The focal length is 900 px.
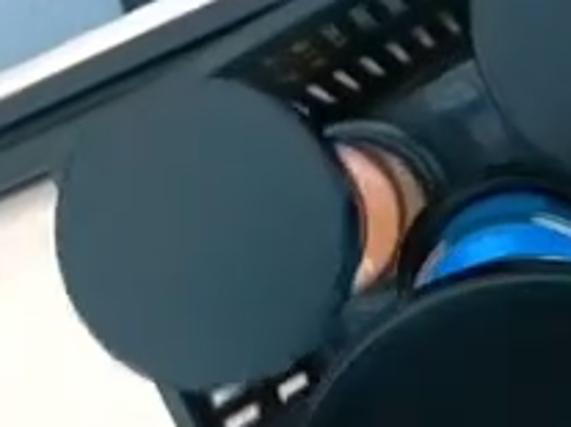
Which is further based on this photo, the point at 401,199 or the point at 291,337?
the point at 401,199

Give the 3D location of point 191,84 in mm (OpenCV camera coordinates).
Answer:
(-12, -18, 131)

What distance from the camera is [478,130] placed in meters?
0.21

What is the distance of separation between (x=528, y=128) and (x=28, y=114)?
0.16m

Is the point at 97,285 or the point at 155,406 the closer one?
the point at 97,285

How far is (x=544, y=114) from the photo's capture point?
11.5 centimetres

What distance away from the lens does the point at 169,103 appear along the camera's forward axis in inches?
5.18

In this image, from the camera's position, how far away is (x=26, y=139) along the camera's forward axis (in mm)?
243

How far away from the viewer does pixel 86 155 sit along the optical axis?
136 millimetres

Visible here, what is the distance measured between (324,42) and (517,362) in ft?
0.38

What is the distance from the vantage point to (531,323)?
78mm

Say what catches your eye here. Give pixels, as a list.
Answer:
- blue cylinder (500, 238)

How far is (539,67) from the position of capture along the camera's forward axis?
0.375 ft

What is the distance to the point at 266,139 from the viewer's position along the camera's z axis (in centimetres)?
12.8

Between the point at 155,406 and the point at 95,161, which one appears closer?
the point at 95,161

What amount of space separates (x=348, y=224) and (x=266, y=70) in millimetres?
67

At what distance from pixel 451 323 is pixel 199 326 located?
5.9 centimetres

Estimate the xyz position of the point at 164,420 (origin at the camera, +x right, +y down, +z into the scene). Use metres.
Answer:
(-0.033, 0.057, 0.252)
